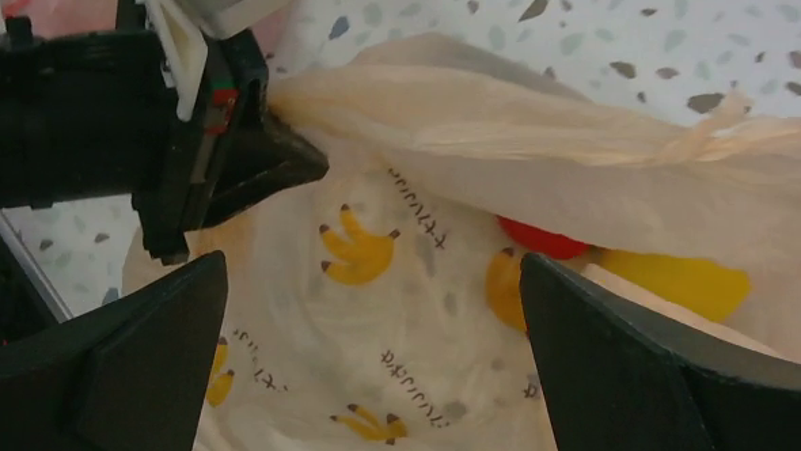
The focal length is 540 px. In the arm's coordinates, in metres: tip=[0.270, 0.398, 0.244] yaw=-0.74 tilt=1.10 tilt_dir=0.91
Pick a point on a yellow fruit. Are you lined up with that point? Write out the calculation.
Yellow fruit: at (672, 281)
Spot straight below the gripper: (424, 297)
Gap right in the picture ≈ 0.152 m
Gap up in the picture ≈ 0.007 m
Picture right, in the arm's axes = (cos(yaw), sin(yaw)) = (cos(-0.74), sin(-0.74)) = (0.738, -0.674)
Picture up, in the arm's axes = (-sin(yaw), cos(yaw)) = (0.674, 0.738)
Move = gap right × picture right + gap up × picture up = 0.152 × (0.738, -0.674) + 0.007 × (0.674, 0.738) = (0.117, -0.097) m
Target = tip + move = (0.270, 0.398) + (0.117, -0.097) = (0.387, 0.301) m
Length of the move = √(0.117² + (-0.097)²) = 0.152 m
Lined up (within 0.02 m)? 0.152 ≥ 0.02, so no
